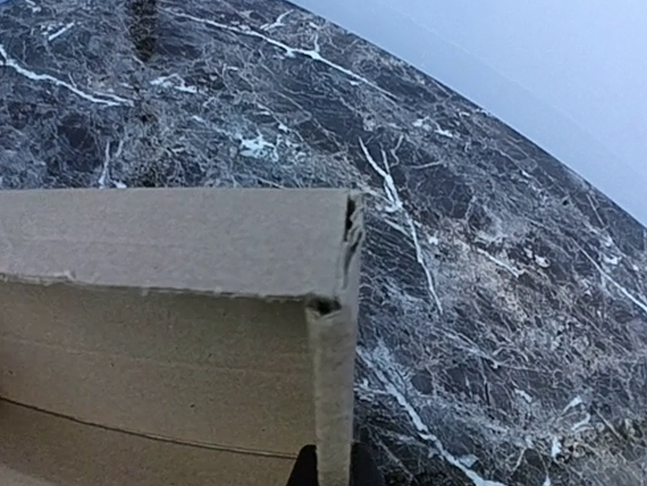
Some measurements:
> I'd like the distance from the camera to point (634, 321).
35.9 centimetres.
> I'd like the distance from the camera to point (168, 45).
40.8 centimetres.
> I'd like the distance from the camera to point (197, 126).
35.4 centimetres.
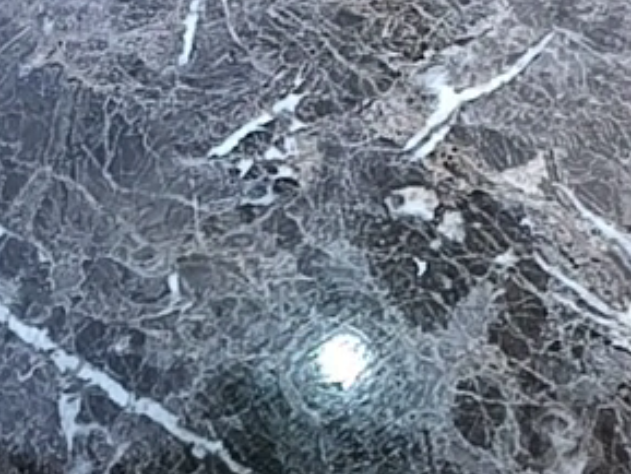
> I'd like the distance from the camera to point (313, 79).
27.2 centimetres.
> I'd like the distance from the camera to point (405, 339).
21.0 centimetres.
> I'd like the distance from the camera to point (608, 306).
19.6 centimetres.
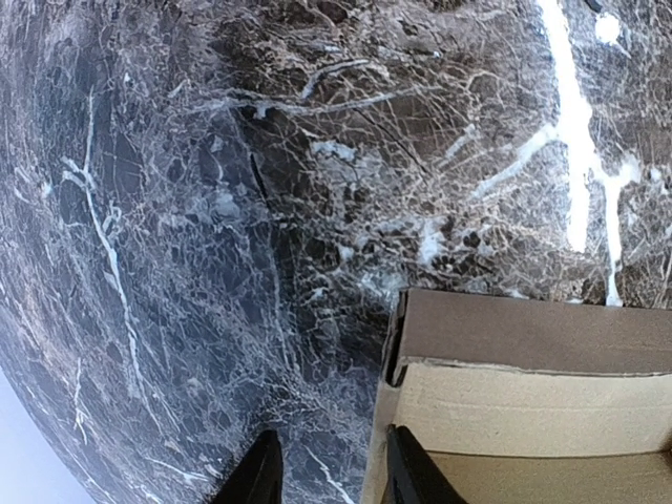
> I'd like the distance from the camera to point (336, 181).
12.5 centimetres.
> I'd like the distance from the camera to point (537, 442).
13.7 centimetres.
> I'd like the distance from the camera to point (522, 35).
8.9 centimetres.
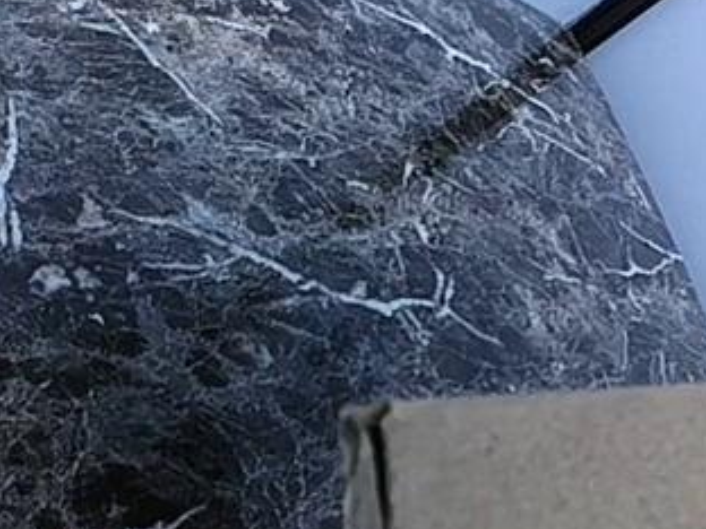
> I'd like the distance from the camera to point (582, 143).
66.8 centimetres.
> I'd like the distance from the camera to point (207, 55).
38.7 centimetres.
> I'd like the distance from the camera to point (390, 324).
37.7 centimetres.
